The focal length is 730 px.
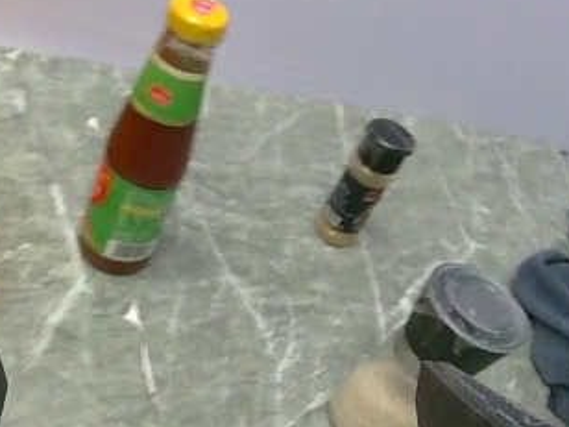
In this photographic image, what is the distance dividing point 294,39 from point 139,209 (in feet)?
1.10

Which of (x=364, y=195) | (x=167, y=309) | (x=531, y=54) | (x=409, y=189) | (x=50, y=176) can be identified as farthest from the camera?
(x=531, y=54)

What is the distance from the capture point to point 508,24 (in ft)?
2.57

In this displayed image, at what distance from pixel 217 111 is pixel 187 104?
0.27 meters

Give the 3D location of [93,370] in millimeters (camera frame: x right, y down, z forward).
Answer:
(-115, 95, 423)

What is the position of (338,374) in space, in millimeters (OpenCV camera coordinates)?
(38, 113, 505)

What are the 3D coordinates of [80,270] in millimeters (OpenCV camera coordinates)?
(-137, 38, 475)

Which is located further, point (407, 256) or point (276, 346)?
point (407, 256)

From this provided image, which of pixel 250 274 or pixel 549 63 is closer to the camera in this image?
pixel 250 274

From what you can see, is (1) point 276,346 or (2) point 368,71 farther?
(2) point 368,71

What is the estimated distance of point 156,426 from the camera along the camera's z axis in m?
0.41

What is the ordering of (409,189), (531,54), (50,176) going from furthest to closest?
(531,54) → (409,189) → (50,176)

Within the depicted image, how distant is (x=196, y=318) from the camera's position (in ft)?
1.60

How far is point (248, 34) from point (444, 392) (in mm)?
608

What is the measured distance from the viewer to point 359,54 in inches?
29.75

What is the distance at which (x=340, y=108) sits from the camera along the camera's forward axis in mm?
780

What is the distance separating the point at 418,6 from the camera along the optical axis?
73.5cm

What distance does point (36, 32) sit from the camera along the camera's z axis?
63.4 centimetres

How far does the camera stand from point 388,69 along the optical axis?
78.1cm

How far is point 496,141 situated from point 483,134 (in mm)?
18

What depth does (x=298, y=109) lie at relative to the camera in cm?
74.1

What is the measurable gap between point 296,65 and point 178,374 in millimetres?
392

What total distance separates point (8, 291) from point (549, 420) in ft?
1.36
